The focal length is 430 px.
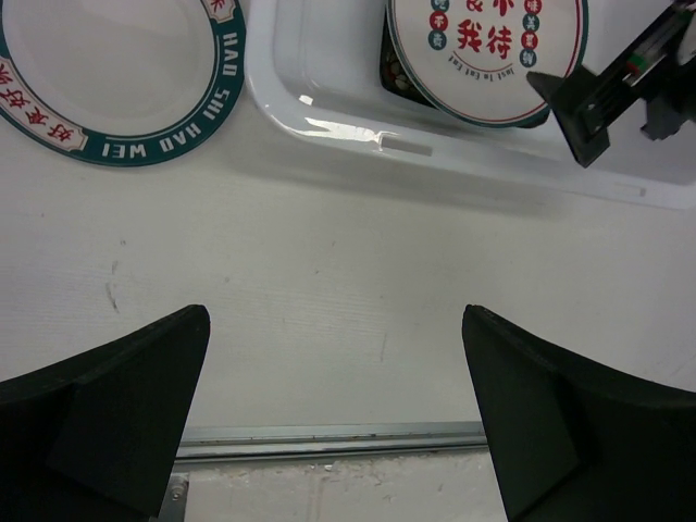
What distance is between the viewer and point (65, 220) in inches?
13.44

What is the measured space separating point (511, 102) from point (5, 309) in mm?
480

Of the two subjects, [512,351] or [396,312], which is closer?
[512,351]

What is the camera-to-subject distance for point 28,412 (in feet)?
0.219

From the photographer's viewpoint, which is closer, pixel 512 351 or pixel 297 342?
pixel 512 351

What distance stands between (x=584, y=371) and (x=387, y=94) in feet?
1.229

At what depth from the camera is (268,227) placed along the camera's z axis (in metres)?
0.396

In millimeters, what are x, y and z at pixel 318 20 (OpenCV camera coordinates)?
(-30, -221, 379)

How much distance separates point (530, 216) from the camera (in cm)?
49.4

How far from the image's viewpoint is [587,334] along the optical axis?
1.817ft

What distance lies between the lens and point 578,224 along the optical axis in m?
0.520

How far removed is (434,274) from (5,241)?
15.23 inches

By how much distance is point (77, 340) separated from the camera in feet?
1.176

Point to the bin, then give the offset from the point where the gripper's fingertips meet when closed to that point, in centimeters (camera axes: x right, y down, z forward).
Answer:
[326,122], offset (-0.9, -10.3, 10.5)

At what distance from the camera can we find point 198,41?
34.6 centimetres

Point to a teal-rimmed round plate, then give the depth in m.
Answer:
[109, 76], 0.331 m

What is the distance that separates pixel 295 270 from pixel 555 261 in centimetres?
32.1

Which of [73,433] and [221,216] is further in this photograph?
[221,216]

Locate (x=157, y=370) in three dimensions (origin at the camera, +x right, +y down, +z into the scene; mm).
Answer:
(-51, 27, 111)
